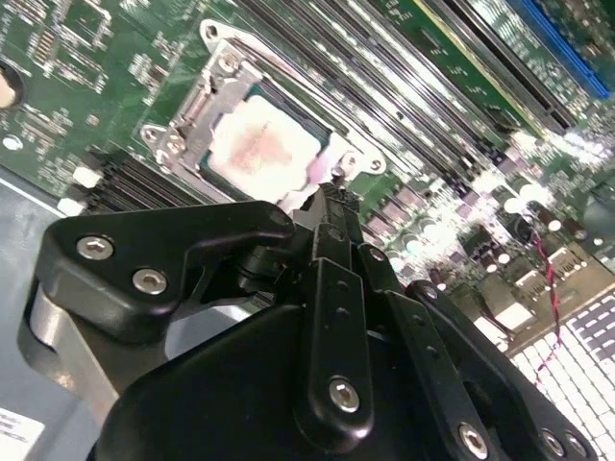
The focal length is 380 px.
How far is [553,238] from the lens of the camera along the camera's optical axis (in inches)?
7.84

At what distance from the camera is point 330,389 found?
0.062 metres

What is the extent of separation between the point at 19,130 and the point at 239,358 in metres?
0.185

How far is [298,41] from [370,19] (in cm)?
3.1

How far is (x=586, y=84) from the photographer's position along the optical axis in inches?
6.40

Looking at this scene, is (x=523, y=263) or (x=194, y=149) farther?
(x=523, y=263)

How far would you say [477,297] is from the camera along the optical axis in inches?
8.32

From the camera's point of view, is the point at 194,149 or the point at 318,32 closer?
the point at 318,32

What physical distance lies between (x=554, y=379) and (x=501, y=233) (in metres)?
0.074

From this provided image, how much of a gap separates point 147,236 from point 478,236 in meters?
0.176

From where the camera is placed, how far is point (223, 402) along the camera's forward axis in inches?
2.33

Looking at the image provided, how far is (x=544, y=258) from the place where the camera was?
196 millimetres

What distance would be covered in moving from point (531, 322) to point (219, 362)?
190 millimetres

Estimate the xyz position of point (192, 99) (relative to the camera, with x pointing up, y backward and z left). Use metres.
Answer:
(0.057, -0.168, 0.050)

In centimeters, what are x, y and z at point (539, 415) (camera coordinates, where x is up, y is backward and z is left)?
(-4.1, -8.2, -5.1)

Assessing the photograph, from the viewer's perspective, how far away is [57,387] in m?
0.141

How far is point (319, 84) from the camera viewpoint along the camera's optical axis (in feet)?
0.549

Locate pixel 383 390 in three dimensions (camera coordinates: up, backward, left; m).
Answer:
(-0.032, -0.076, -0.016)

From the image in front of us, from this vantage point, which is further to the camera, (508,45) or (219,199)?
(219,199)

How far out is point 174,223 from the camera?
0.087m

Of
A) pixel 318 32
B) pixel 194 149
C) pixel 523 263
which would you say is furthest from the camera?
pixel 523 263

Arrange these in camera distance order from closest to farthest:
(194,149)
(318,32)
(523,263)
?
(318,32), (194,149), (523,263)
